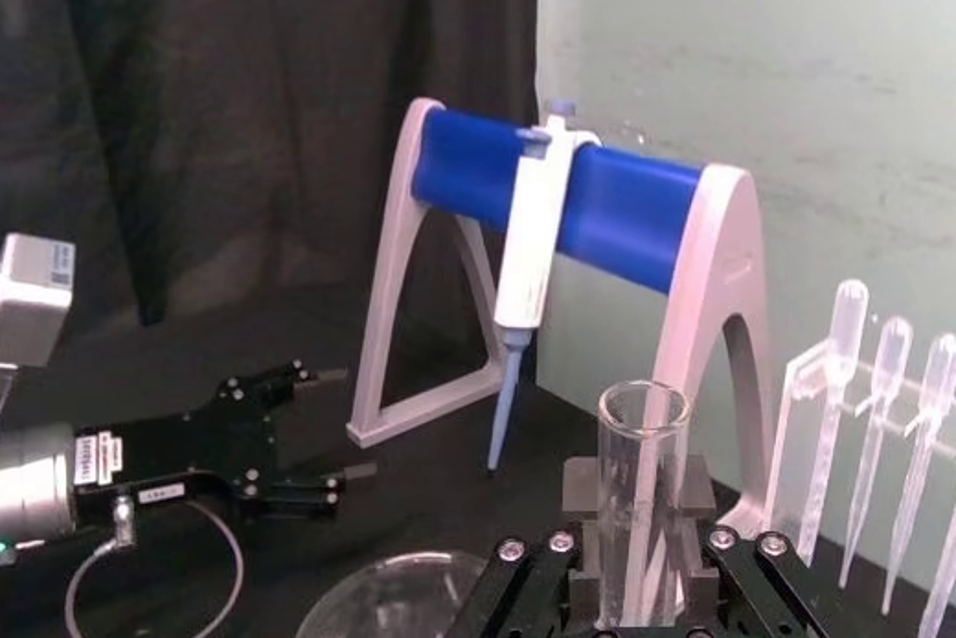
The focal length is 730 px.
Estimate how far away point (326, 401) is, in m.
0.65
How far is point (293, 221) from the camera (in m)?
0.88
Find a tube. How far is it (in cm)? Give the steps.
Location: (644, 416)
Edge pixels: (600, 504), (677, 504)
Span in pixels = 677 − 600 = 77 px
Physical span ≈ 1.5 cm
Distance from the camera = focal length × physical span / span in pixels = 730 × 1.5 / 77 = 14.2 cm
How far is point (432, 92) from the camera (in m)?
0.90
